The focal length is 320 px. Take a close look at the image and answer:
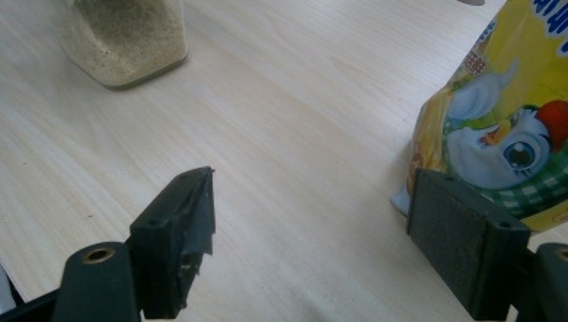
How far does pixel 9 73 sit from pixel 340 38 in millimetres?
260

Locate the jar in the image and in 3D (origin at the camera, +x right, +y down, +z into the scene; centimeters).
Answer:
(127,35), at (-10.4, -8.3, 21.0)

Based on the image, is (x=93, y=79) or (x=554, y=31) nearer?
(x=554, y=31)

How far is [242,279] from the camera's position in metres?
0.15

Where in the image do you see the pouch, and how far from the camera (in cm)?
(511,123), 11.5 cm

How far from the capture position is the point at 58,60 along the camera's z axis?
229 millimetres

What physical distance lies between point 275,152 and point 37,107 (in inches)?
6.09

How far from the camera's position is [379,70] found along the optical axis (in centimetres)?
27.4

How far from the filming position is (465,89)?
15.5cm

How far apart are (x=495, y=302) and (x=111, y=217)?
0.16 m

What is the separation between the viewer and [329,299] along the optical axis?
15.1 centimetres

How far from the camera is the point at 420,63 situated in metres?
0.29

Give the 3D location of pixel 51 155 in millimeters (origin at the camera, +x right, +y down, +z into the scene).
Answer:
(-133, -3, 179)

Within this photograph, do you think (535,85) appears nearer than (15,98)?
Yes

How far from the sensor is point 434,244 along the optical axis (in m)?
0.09

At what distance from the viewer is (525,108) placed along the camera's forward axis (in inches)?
4.34

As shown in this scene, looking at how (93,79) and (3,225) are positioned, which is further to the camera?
(93,79)

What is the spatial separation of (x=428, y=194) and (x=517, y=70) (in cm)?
7.1

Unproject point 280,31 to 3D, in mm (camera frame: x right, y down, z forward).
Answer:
(-3, -119, 291)
